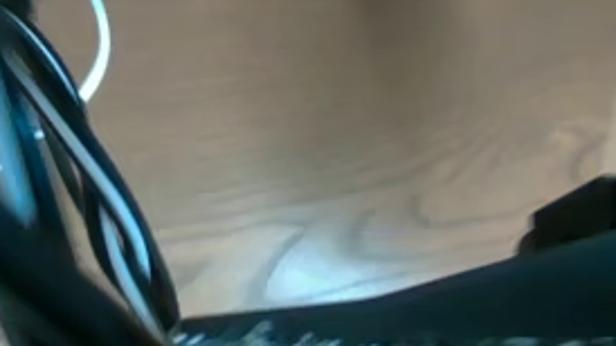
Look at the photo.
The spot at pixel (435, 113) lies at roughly 0.551 meters from the camera.
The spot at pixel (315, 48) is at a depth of 0.423 meters.
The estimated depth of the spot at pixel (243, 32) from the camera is 0.375 meters.
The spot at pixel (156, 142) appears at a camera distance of 0.346 meters.
